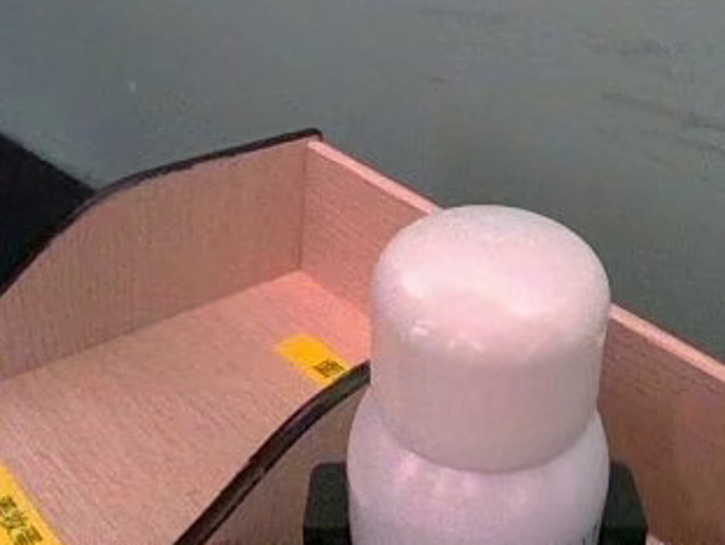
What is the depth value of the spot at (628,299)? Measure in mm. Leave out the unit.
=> 348
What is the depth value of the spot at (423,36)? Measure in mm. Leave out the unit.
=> 366
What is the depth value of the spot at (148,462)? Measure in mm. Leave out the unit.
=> 263
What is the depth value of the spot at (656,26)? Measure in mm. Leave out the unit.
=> 298
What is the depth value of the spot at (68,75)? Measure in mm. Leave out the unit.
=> 561
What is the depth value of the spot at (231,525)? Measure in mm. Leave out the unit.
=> 212
